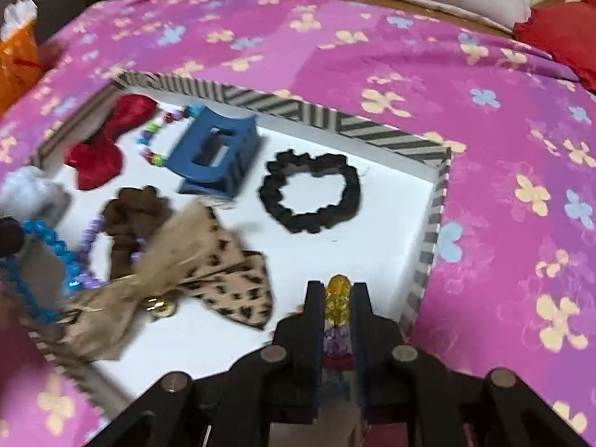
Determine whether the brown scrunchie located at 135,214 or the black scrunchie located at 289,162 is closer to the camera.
the brown scrunchie
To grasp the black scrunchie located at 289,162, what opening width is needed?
6.6 centimetres
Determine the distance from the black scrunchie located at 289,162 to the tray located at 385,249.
8.5 centimetres
